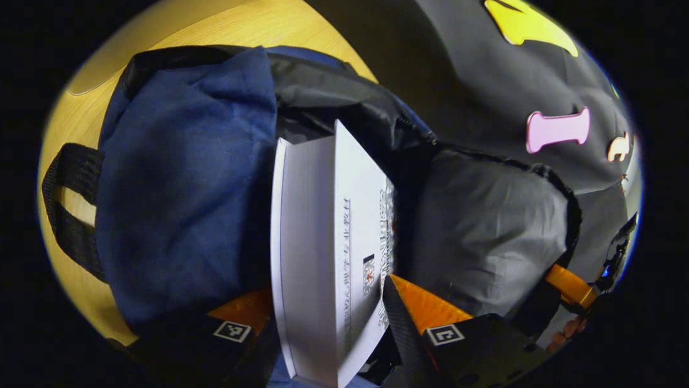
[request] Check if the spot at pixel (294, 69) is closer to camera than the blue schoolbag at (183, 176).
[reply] no
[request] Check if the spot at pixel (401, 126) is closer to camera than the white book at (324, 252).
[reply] no
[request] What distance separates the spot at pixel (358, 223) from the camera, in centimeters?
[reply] Maybe 9.6 cm.
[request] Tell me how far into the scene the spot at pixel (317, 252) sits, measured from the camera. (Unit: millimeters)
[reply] 75 mm or so.
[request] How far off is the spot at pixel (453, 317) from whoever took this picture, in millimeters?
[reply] Depth: 71 mm.
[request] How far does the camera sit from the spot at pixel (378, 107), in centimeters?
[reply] Approximately 13.9 cm.
